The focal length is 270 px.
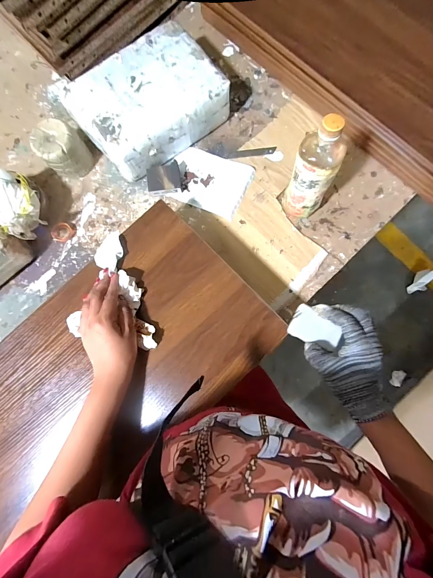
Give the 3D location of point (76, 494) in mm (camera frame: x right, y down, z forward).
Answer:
(-162, 238, 310)

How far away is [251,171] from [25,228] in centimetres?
47.1

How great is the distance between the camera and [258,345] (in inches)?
16.45

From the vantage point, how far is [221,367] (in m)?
0.414

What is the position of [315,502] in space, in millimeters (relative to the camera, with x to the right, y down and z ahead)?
(67, 145, 181)

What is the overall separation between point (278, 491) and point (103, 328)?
0.956 feet

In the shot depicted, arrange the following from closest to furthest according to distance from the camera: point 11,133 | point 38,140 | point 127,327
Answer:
point 127,327 < point 38,140 < point 11,133

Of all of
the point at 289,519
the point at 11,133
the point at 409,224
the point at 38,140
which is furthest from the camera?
the point at 409,224

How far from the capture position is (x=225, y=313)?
0.431m

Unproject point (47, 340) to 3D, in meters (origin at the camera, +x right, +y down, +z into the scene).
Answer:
(-0.287, 0.087, 0.455)

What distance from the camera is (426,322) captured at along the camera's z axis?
1.376 meters

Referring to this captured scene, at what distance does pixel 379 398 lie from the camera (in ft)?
1.115

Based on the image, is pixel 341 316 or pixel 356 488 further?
pixel 341 316

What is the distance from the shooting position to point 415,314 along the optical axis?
54.62 inches

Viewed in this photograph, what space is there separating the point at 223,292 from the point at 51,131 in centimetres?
47.4

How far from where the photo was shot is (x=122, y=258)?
18.27 inches

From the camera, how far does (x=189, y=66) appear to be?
1.695 ft

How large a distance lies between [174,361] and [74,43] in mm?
667

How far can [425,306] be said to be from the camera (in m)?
1.389

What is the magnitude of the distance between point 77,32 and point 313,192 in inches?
22.48

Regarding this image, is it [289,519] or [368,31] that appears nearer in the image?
[289,519]

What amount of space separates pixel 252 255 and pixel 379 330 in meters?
1.203

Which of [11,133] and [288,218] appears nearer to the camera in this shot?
[288,218]
